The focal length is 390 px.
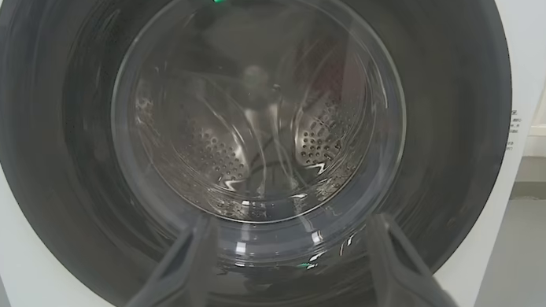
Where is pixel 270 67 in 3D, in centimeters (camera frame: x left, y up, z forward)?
(0.2, 9.0, 42.2)

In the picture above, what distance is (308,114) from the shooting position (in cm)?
44.3

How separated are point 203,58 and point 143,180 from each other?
6.01 inches

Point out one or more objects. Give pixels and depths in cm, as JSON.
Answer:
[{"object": "door", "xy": [251, 116], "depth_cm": 44.6}]

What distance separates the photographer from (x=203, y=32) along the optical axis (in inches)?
15.59

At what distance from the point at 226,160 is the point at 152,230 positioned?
0.384 ft

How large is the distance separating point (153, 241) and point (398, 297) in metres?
0.397

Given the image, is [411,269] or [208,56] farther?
[208,56]

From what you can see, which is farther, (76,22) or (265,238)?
(265,238)

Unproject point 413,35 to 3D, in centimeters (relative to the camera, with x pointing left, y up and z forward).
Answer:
(-13.2, 10.9, 36.4)

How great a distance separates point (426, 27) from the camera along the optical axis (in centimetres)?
35.8

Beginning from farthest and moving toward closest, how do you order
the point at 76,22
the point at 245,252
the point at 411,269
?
the point at 245,252 > the point at 76,22 > the point at 411,269

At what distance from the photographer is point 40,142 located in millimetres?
370

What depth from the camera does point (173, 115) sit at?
1.441 ft

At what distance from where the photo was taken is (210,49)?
0.407m

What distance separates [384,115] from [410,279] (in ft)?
1.207

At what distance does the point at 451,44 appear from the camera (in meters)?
0.359

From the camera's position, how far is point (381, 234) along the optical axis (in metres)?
0.093
